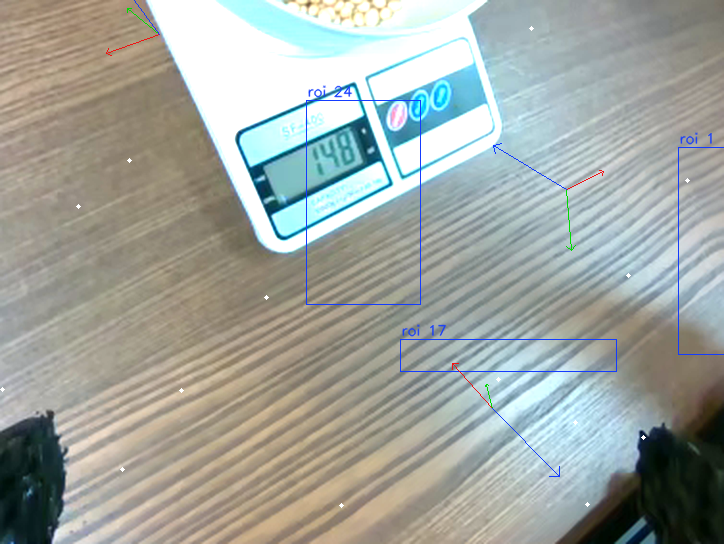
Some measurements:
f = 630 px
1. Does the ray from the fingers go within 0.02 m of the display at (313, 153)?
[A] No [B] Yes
[A]
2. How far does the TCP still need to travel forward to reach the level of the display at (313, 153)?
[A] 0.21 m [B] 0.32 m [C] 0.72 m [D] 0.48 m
[A]
